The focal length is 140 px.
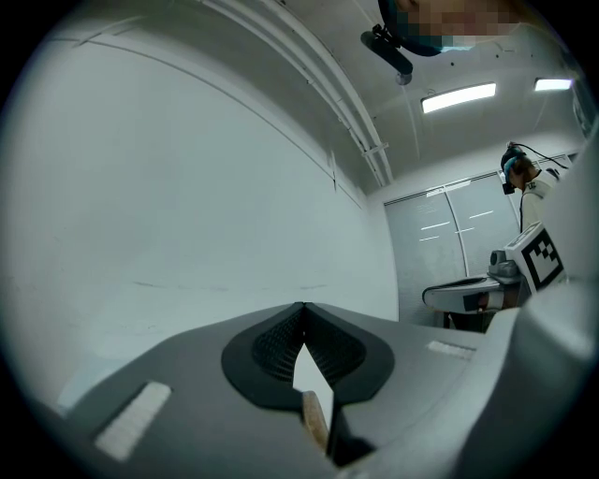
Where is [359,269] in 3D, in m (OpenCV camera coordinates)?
(0.643, 0.347, 1.456)

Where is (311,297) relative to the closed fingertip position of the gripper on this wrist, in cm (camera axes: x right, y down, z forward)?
(5.4, 29.8, 69.4)

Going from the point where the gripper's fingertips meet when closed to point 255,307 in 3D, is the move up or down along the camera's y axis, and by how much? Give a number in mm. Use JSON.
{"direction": "down", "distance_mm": 234}

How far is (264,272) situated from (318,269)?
16.28 inches

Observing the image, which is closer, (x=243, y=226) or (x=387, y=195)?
(x=243, y=226)

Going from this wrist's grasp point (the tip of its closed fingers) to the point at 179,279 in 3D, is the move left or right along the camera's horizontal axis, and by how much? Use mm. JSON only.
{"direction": "left", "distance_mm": 393}

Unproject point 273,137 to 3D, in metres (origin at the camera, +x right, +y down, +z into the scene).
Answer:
(-0.181, -0.673, 0.823)

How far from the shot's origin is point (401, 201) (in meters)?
2.01

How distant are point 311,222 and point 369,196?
76.58 inches

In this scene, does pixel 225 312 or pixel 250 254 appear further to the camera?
pixel 250 254

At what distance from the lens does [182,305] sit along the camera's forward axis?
0.35 meters

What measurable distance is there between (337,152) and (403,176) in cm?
128.1

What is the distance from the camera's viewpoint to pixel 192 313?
1.185 feet

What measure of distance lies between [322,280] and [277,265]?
1.259 feet

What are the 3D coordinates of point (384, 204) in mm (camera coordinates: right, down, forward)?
(1424, -579, 2180)

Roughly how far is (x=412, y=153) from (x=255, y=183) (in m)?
2.77

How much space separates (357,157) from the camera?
8.450 feet

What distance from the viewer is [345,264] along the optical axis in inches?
48.02

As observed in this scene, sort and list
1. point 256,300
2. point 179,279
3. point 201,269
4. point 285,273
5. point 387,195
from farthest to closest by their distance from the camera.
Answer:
1. point 387,195
2. point 285,273
3. point 256,300
4. point 201,269
5. point 179,279

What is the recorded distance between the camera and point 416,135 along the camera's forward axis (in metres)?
1.50

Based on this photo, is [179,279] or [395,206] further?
[395,206]

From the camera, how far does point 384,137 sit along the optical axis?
82.38 inches

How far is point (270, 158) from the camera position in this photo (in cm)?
76.2

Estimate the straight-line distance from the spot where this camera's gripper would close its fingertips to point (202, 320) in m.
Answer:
0.49

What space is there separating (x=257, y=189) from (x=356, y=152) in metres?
2.77

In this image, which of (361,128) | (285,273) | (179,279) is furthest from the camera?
(361,128)

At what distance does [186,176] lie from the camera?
1.368ft
